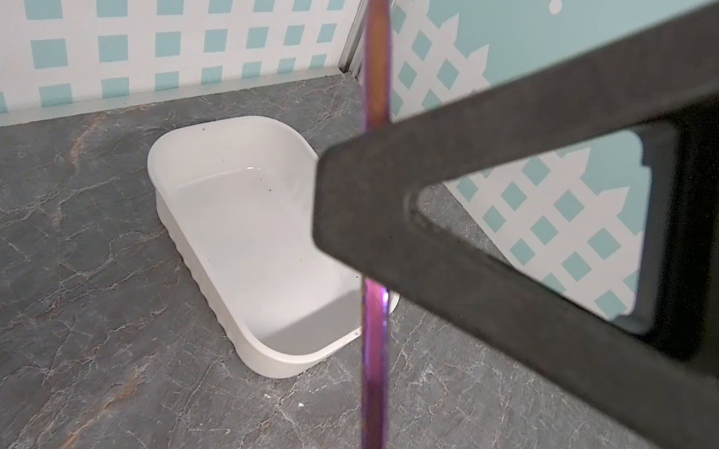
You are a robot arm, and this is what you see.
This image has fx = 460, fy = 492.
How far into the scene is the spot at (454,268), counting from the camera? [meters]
0.066 meters.
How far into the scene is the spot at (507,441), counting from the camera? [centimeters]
45.2 centimeters.
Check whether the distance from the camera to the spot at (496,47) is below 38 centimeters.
No.
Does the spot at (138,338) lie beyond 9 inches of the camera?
Yes.
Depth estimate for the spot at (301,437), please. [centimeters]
38.3 centimeters.
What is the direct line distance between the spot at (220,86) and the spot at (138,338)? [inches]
14.4 inches.
